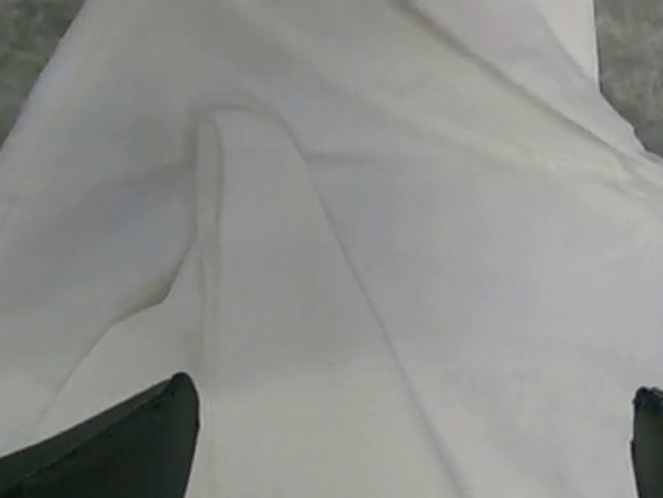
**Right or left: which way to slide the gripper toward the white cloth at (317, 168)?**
Left.

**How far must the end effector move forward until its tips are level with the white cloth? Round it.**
0.13 metres.

